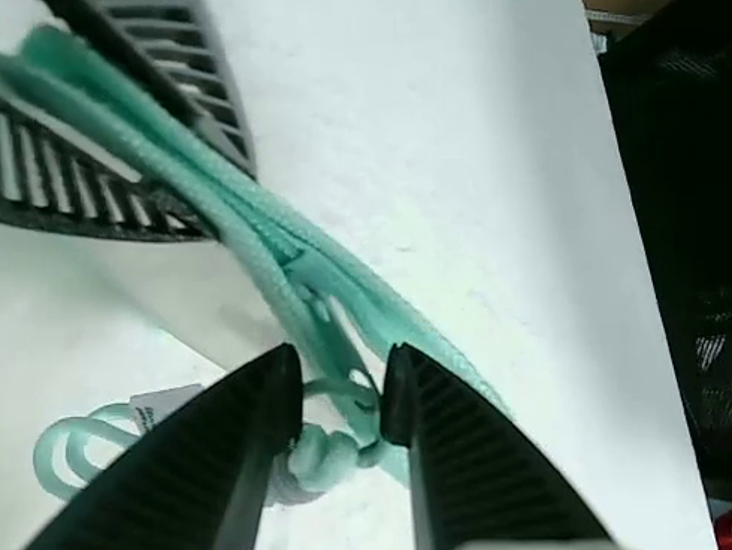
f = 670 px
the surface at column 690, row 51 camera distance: 599 millimeters.
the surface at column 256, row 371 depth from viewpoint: 127 millimeters.
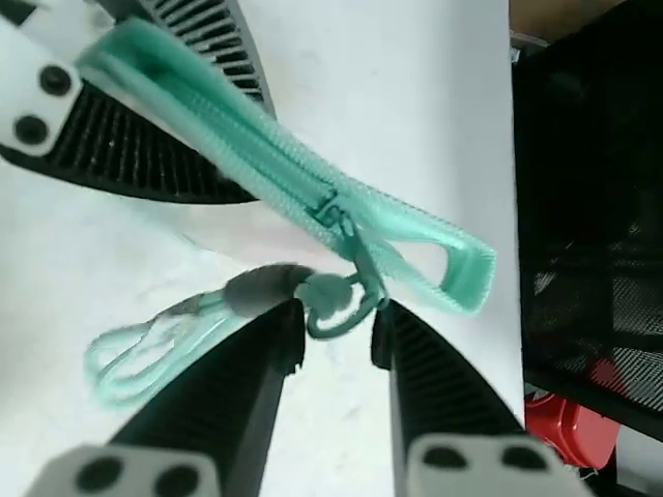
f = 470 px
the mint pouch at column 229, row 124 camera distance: 146 millimeters.
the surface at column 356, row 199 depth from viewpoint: 143 millimeters.
